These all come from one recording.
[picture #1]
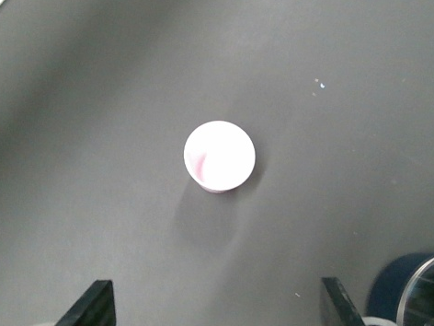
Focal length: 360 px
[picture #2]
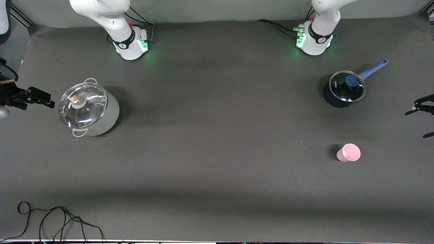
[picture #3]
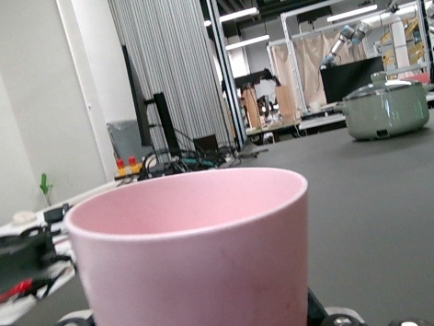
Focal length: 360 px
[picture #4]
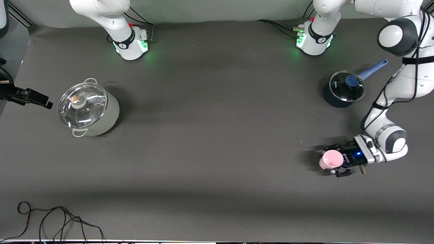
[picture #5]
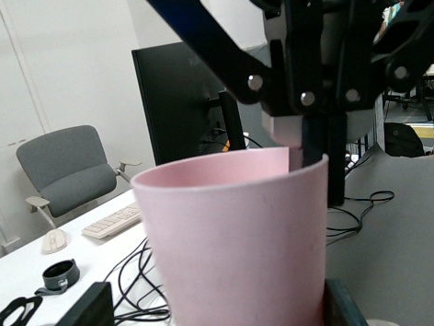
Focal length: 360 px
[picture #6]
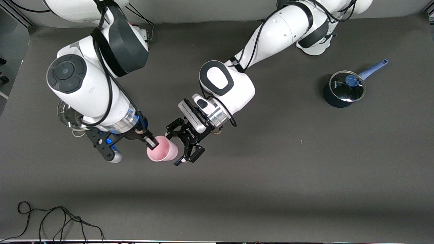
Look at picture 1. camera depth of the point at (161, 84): 491 millimeters
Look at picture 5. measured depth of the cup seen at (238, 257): 110 millimeters
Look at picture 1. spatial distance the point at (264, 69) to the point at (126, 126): 206 millimeters
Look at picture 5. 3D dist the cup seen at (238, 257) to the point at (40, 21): 2372 millimeters
